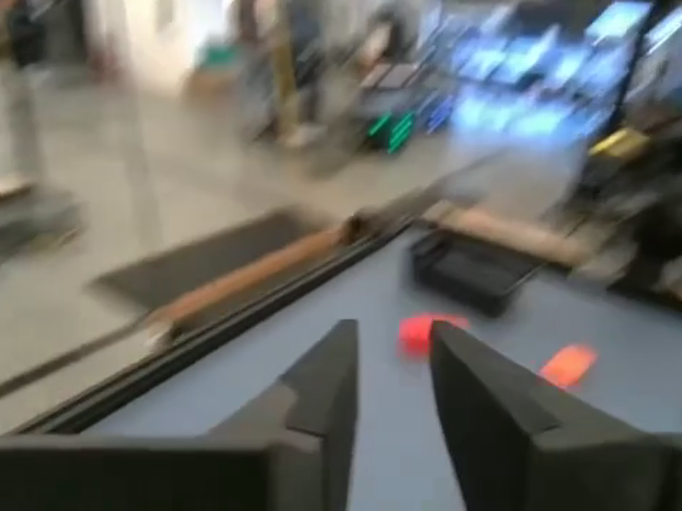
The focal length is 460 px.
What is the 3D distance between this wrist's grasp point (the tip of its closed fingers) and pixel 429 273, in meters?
0.482

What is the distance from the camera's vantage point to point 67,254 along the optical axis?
230.7 centimetres

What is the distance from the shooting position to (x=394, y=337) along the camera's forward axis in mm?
493

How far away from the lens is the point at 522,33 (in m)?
3.936

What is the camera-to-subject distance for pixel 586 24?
12.047 feet

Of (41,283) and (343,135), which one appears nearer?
(41,283)

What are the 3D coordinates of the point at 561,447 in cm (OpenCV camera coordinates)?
(2.6, 2.2, 5.2)

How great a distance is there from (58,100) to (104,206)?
246.0 centimetres

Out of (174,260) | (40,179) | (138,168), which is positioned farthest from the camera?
(138,168)

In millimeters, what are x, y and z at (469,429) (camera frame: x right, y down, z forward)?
(23, 32, 82)

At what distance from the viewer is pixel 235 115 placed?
4.465 meters

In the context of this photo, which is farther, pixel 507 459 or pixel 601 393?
pixel 601 393

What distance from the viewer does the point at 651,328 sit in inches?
21.56

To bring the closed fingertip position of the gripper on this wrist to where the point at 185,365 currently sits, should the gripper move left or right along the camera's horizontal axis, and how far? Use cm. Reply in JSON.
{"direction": "left", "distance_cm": 15.3}

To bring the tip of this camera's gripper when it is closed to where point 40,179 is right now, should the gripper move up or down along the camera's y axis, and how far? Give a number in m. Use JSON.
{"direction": "up", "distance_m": 0.493}

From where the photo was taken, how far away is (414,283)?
1.960ft

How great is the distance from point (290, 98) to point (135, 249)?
2.226 metres

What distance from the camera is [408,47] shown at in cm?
414.5

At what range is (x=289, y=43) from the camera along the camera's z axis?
3.886 metres

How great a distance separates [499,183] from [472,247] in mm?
3558

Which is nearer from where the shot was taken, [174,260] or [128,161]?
[174,260]

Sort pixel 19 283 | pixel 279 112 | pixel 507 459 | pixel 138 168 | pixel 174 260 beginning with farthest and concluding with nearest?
1. pixel 279 112
2. pixel 138 168
3. pixel 174 260
4. pixel 19 283
5. pixel 507 459

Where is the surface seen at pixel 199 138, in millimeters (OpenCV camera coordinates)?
(-1306, -1087, 4316)

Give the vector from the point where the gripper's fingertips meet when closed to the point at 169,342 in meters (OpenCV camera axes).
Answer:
(-0.168, 0.059, 0.310)

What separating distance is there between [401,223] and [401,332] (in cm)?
28.0

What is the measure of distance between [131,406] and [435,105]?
445.7cm

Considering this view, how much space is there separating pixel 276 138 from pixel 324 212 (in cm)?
156.2
